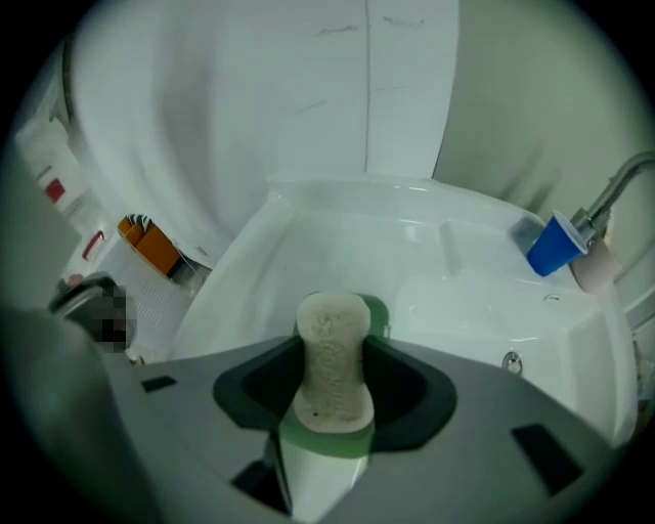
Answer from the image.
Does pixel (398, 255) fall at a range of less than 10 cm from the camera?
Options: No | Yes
No
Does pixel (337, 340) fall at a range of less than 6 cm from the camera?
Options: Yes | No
No
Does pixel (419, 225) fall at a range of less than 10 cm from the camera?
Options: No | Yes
No
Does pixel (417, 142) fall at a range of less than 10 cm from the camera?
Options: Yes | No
No
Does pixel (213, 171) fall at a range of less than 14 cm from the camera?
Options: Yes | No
No
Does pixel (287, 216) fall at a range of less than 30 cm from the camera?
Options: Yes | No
Yes
